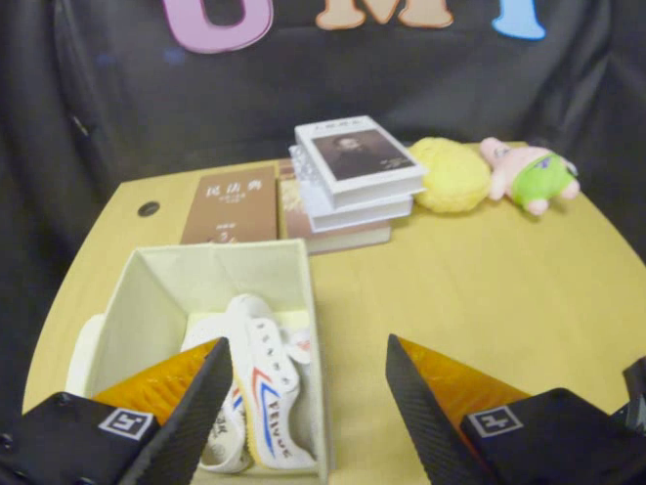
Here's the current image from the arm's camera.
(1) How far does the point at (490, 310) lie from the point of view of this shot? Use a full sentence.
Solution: The point at (490, 310) lies at roughly 42.5 cm from the camera.
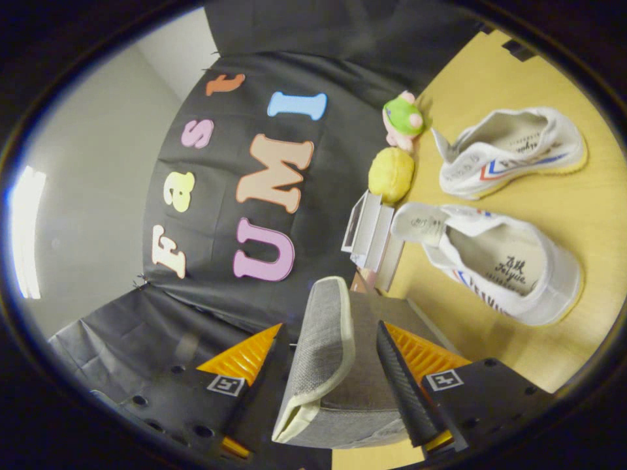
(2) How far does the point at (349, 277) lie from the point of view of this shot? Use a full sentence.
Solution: The point at (349, 277) lies at roughly 101.5 cm from the camera.
